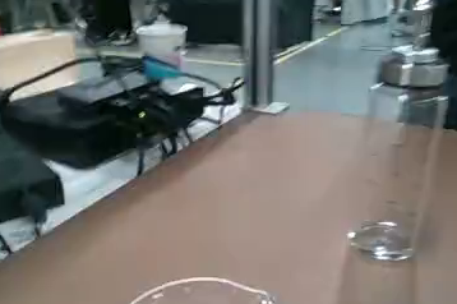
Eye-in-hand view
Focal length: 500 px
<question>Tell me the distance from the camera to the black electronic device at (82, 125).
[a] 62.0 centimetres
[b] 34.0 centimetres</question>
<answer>[a] 62.0 centimetres</answer>
